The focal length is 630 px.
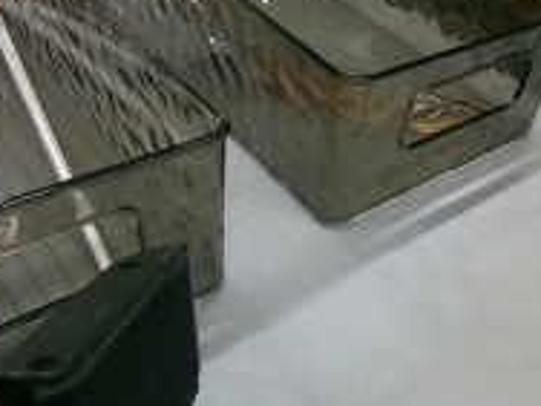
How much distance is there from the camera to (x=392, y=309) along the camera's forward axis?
0.246 m

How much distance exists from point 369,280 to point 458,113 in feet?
0.428

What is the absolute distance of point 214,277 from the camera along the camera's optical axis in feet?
0.806

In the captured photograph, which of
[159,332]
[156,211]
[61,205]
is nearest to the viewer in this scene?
[159,332]

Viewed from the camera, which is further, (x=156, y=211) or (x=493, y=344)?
(x=493, y=344)

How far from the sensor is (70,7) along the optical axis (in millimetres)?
287

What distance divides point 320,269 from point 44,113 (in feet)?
0.515

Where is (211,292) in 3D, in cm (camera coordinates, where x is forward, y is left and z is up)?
(25.0, 2.2, -3.5)

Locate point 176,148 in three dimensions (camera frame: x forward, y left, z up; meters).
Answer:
(0.195, 0.027, 0.016)

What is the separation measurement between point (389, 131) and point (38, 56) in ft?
0.659

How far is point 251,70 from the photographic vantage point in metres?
0.281

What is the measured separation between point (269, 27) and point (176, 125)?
5.6 cm

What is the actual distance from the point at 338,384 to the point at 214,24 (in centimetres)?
17.0

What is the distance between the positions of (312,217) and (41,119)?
137 mm

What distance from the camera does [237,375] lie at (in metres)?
0.223

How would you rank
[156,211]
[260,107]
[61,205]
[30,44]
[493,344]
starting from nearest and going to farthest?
[61,205], [156,211], [493,344], [260,107], [30,44]

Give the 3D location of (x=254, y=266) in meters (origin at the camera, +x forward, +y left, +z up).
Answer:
(0.262, 0.005, -0.026)

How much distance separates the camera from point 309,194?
28.0 cm

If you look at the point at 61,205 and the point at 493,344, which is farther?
the point at 493,344

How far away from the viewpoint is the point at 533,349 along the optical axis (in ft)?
0.760

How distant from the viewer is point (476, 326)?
23.9 cm

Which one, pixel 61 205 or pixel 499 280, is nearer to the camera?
pixel 61 205

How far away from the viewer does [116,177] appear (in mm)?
187
